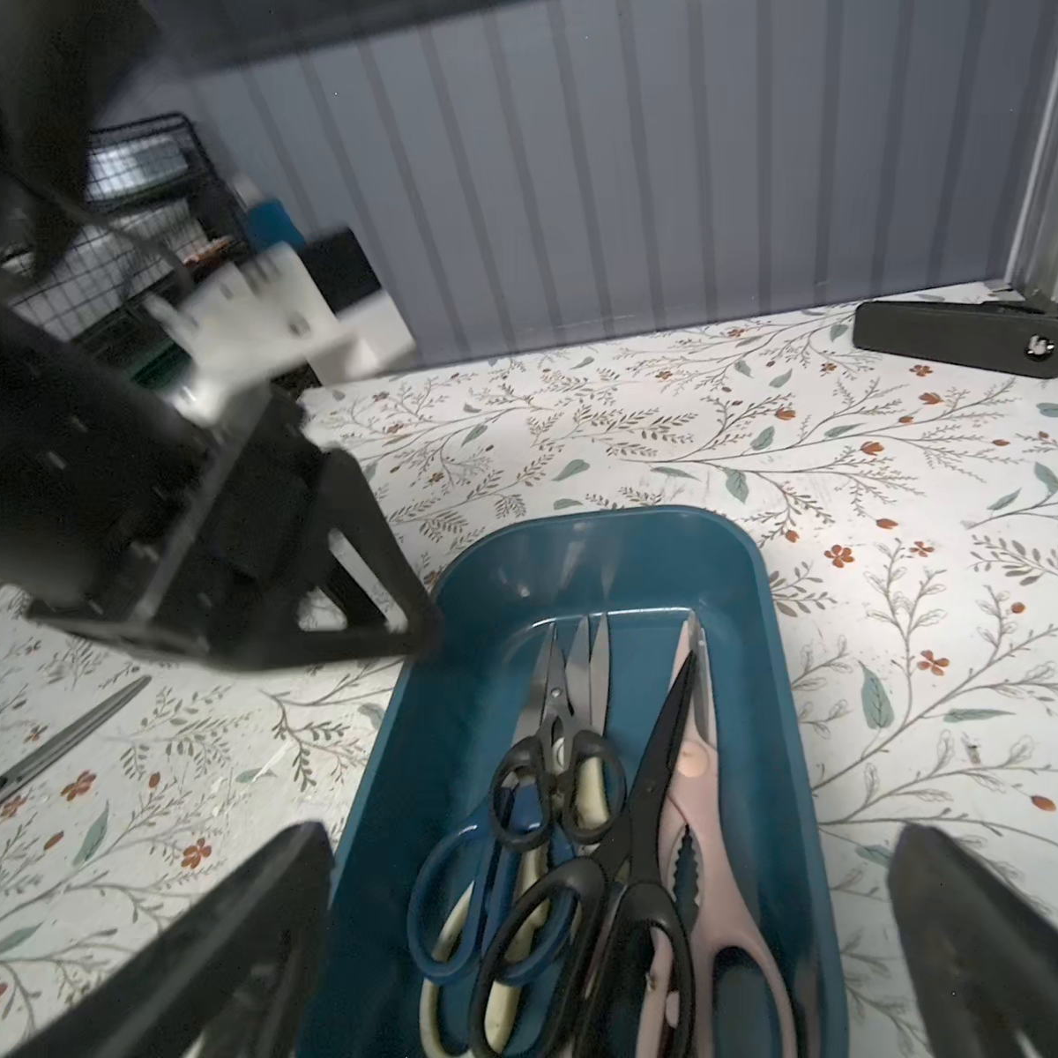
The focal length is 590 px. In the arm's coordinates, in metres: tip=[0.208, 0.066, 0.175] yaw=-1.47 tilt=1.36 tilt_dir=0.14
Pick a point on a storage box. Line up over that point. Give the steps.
Storage box: at (782, 696)
Spot straight below the gripper: below the image
Gap right in the image ≈ 0.043 m
Gap up in the image ≈ 0.092 m
Image right, in the arm's axes = (cos(yaw), sin(yaw)) = (cos(-1.47), sin(-1.47)) = (0.101, -0.995)
Image up, in the arm's axes = (-sin(yaw), cos(yaw)) = (0.995, 0.101)
Move = gap right × image right + gap up × image up = 0.043 × (0.101, -0.995) + 0.092 × (0.995, 0.101) = (0.096, -0.033) m
Goal = tip + move = (0.208, 0.066) + (0.096, -0.033) = (0.304, 0.033) m
Length of the move = √(0.096² + (-0.033)²) = 0.102 m
Lined up to begin with (within 0.02 m)? 0.102 ≥ 0.02, so no
